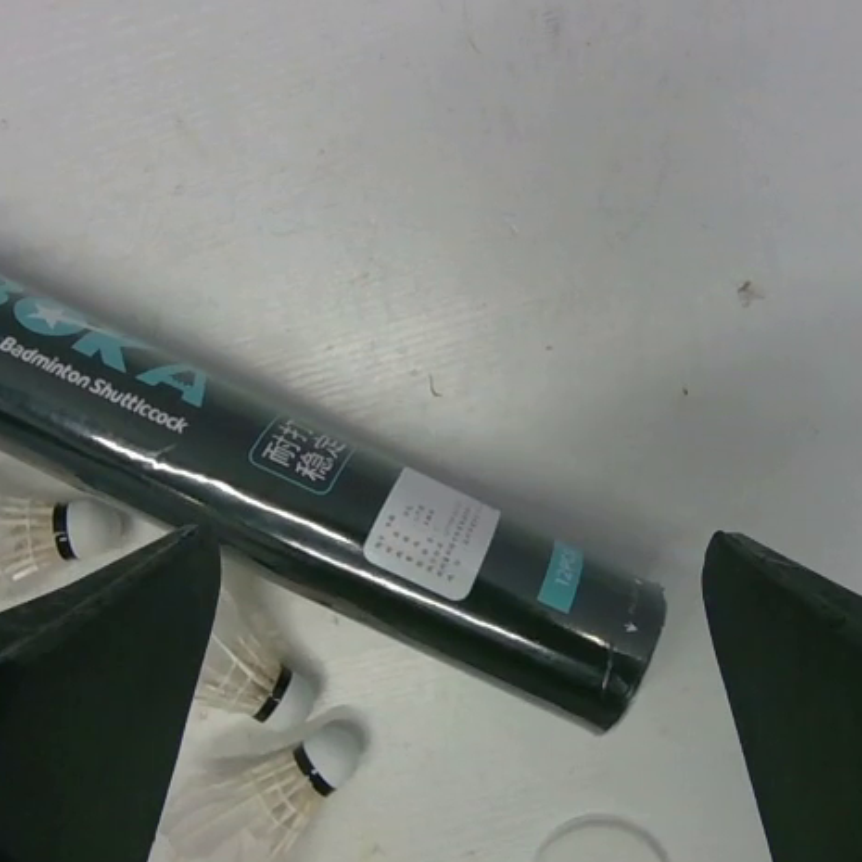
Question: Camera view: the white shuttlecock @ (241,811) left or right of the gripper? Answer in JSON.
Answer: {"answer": "left"}

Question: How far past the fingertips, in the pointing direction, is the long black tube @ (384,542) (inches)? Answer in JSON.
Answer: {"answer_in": 3.3}

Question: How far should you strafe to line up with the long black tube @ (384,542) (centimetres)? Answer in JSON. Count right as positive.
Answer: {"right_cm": -3.0}

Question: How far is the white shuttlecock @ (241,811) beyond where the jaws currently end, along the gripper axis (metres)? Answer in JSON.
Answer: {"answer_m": 0.019}

